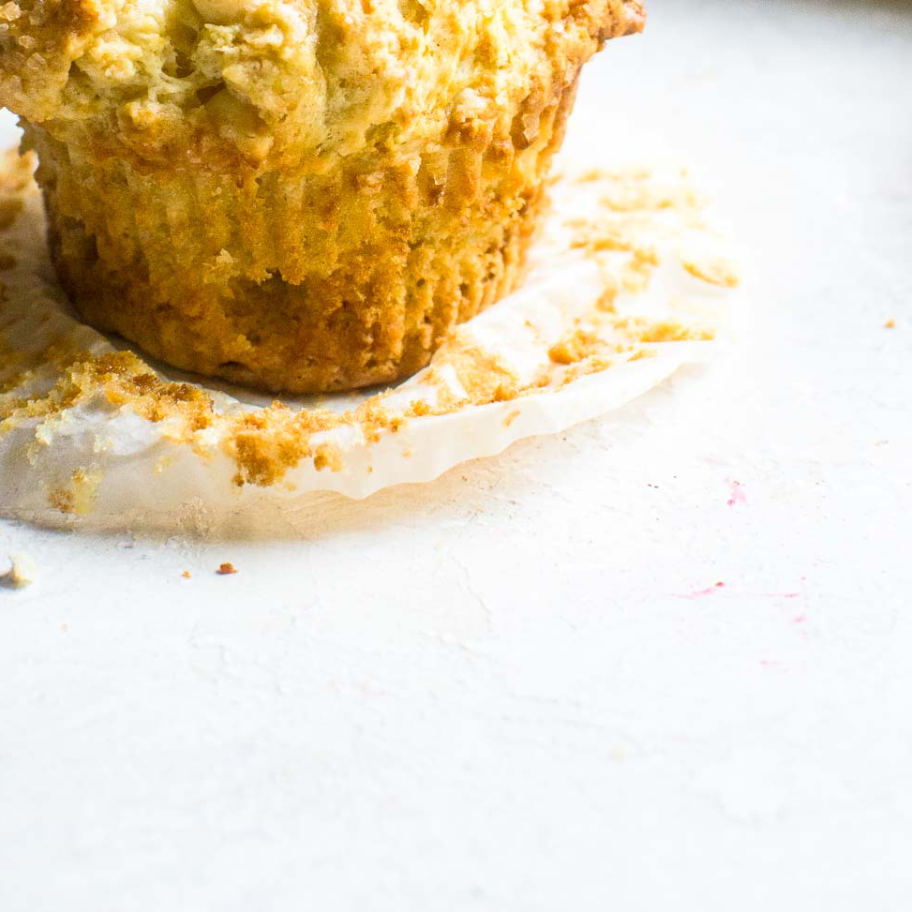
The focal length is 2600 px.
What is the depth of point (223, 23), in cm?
31.2
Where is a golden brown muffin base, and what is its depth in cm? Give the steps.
Position in the image: (297, 253)
Edge pixels: (58, 268), (527, 243)
Size in the image = √((527 - 58)² + (268 - 243)²) = 470 px
Real size ≈ 6.0 cm
Distance = focal length × real size / size in the image = 2600 × 6.0 / 470 = 33.2 cm
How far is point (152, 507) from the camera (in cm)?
31.6
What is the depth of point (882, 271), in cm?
36.5
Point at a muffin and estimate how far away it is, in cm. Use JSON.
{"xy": [286, 63], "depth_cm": 30.8}
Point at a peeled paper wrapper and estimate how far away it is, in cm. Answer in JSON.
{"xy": [207, 445], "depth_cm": 31.6}
